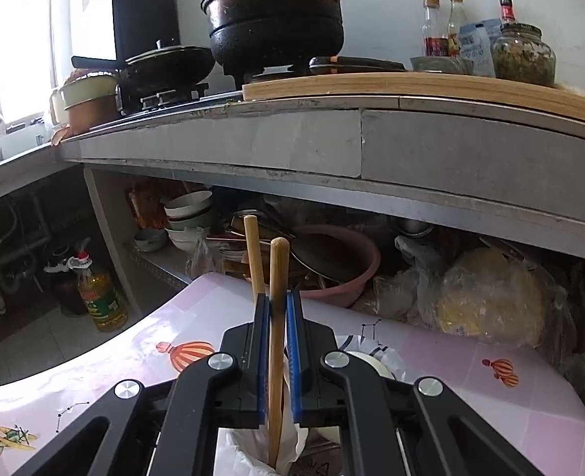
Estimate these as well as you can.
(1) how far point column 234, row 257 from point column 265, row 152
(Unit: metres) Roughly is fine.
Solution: ~0.49 m.
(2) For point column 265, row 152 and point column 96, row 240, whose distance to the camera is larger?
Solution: Point column 96, row 240.
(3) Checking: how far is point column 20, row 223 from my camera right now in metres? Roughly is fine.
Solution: ~0.98 m.
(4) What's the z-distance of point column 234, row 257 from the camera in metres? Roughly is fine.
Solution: ~0.74 m.
